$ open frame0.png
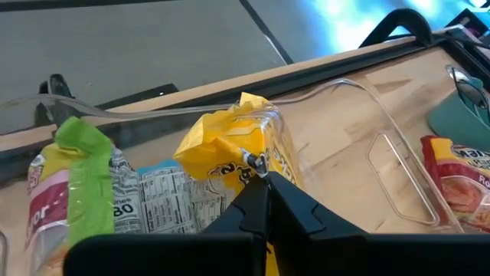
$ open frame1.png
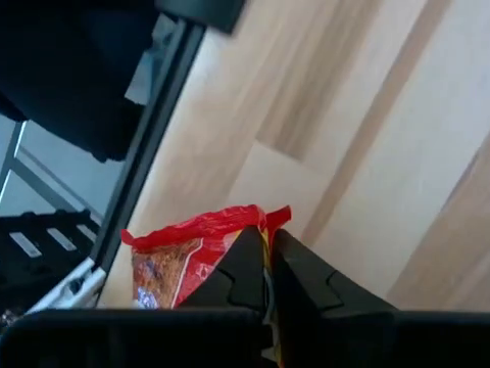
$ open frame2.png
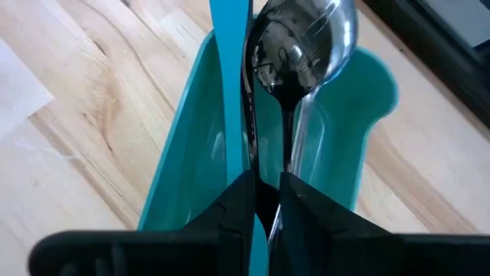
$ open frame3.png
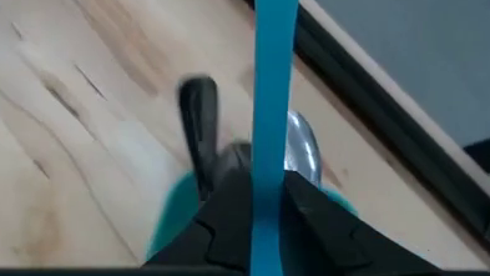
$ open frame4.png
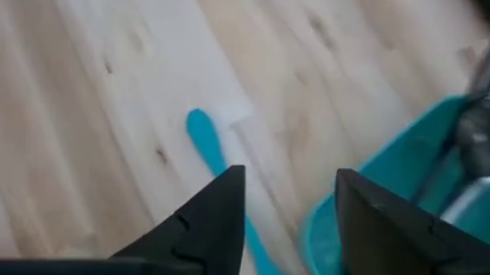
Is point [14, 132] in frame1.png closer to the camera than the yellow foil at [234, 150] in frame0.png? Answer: no
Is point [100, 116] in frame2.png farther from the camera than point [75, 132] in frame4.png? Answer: no
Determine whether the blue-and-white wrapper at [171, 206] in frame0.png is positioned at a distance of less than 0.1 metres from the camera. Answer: no
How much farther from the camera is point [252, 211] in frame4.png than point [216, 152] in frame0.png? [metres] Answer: 0.158 metres
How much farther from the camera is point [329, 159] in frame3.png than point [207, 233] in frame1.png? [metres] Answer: 0.159 metres
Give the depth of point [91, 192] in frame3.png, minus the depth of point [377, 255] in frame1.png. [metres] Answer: 0.102 metres
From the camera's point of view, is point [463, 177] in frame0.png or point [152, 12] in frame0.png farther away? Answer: point [152, 12] in frame0.png
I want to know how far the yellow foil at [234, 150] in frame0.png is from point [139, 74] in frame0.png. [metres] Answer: 1.400 metres
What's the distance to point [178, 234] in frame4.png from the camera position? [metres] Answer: 0.068 metres
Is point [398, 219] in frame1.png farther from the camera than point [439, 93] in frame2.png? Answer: no
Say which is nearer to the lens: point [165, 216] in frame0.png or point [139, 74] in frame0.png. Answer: point [165, 216] in frame0.png
